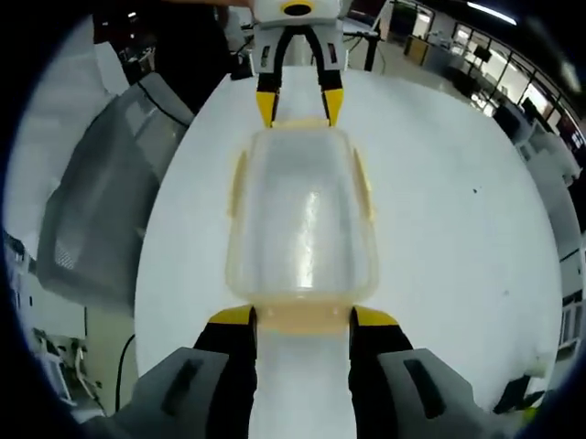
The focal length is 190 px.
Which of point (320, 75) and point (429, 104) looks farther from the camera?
point (429, 104)

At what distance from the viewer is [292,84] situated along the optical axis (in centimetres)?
40.4

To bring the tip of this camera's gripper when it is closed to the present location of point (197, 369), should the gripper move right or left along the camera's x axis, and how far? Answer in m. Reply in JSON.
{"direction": "left", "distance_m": 0.047}

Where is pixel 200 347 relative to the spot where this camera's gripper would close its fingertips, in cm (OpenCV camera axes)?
(-5.2, -0.4, -6.8)

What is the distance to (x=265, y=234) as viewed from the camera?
0.21 meters

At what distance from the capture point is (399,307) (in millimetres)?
189

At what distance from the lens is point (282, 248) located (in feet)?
0.66

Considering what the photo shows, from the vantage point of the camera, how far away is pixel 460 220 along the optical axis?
23.6 centimetres

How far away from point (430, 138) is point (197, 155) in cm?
47.0

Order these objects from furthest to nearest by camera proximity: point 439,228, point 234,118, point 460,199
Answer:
point 234,118 → point 460,199 → point 439,228

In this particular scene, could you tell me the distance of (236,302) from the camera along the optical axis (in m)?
0.20

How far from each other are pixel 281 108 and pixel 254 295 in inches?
13.79

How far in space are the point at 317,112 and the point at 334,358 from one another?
39.9cm

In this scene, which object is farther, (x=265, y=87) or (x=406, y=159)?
(x=406, y=159)

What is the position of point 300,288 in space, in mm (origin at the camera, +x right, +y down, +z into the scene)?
(0, 65, 184)

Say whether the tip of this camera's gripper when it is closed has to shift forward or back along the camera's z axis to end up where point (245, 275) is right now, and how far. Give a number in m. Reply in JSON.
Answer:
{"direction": "forward", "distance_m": 0.066}

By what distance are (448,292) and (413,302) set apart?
6.2cm

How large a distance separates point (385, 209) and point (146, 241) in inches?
13.78

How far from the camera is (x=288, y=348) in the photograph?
173mm

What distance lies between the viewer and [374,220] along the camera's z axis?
23.7cm

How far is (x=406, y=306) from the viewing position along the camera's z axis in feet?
0.62

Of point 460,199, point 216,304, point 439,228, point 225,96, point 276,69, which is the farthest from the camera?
point 225,96

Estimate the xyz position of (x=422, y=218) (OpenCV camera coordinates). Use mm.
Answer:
(174, -6, 238)

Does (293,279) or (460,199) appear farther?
(460,199)

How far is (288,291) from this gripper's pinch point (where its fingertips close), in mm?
62

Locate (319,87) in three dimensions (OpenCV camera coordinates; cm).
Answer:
(4.6, -33.6, 39.5)

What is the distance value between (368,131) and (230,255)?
1.023 ft
